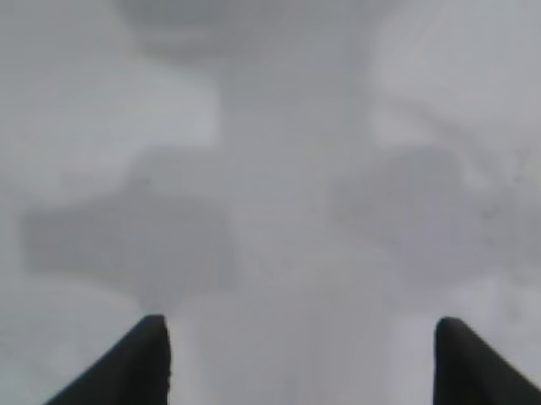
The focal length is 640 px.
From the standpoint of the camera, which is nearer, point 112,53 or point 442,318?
point 112,53

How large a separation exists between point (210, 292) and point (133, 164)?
0.050 metres

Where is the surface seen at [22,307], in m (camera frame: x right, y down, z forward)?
(-0.078, 0.033, 0.211)

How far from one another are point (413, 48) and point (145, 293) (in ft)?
0.374

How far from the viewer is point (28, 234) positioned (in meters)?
0.200

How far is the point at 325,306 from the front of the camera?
215mm

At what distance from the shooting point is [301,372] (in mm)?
223

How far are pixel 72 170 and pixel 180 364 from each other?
7.4 centimetres

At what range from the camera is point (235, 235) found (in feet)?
0.678

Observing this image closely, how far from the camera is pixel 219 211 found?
20.4cm

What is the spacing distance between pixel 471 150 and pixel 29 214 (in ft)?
0.445

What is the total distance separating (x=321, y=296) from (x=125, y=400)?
0.125 metres

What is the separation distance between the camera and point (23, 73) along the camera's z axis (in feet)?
0.593

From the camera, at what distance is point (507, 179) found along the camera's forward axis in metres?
0.202

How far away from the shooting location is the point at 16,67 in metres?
0.180

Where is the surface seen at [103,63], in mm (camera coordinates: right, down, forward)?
(-45, -38, 180)

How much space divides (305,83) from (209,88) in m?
0.027

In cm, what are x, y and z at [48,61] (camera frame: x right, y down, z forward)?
(-6.0, -3.9, 18.0)

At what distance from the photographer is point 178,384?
221 mm
